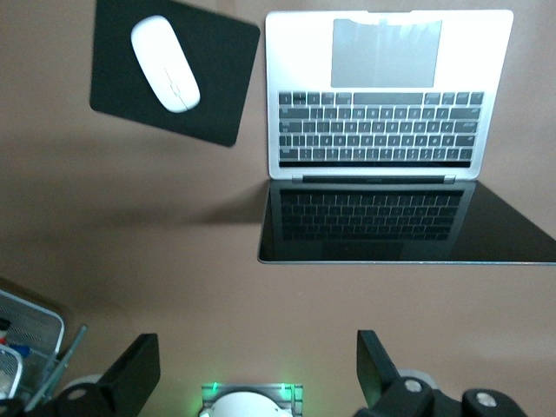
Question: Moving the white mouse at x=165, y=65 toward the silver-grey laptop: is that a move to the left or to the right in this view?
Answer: right

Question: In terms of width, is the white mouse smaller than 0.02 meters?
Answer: No.

